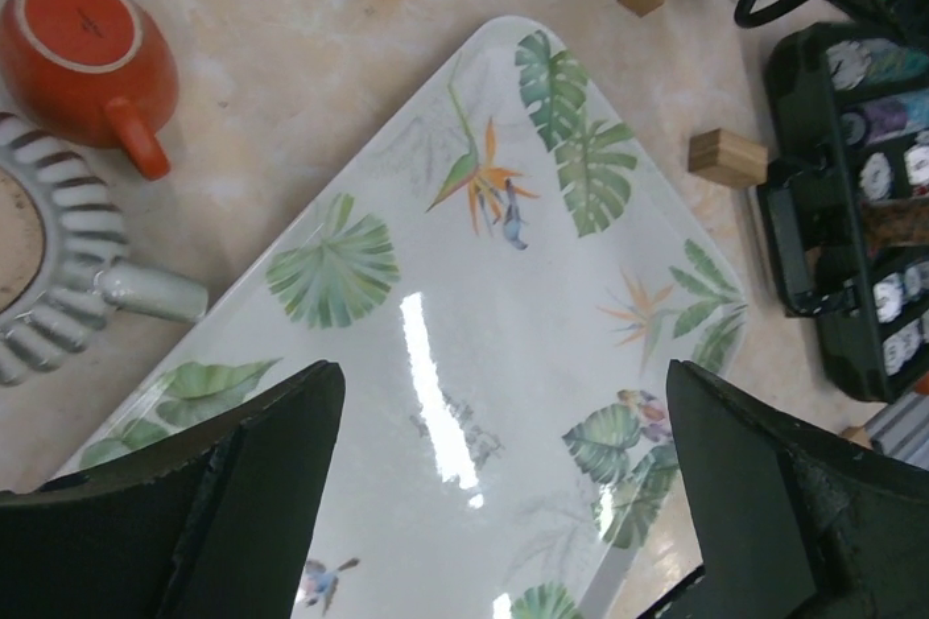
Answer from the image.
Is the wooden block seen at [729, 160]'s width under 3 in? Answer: Yes.
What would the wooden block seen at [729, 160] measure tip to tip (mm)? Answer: About 64 mm.
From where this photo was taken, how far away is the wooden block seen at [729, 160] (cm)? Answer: About 43.7 cm.
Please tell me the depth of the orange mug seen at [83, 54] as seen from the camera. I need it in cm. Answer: About 20.9 cm.
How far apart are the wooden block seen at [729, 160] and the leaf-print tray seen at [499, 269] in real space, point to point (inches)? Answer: About 8.4 in.
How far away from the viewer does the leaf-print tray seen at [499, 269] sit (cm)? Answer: About 35.4 cm.
